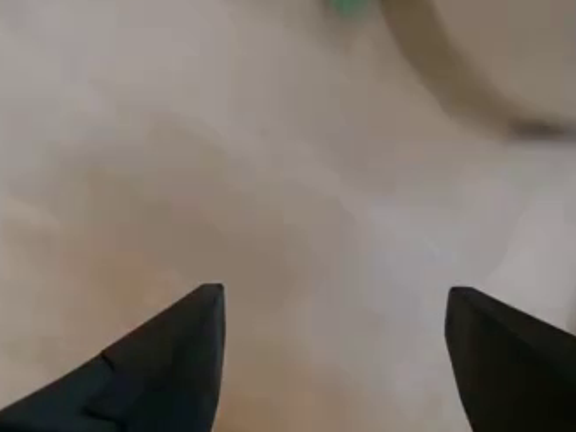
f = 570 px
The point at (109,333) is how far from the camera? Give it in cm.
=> Roughly 19.3cm.
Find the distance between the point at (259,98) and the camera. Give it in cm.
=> Roughly 19.8cm.
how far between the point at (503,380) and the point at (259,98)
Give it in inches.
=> Roughly 5.4in.
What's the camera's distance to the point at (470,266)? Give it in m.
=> Roughly 0.224m.
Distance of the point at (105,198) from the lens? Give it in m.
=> Roughly 0.189m.
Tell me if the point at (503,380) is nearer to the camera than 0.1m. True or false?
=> True.
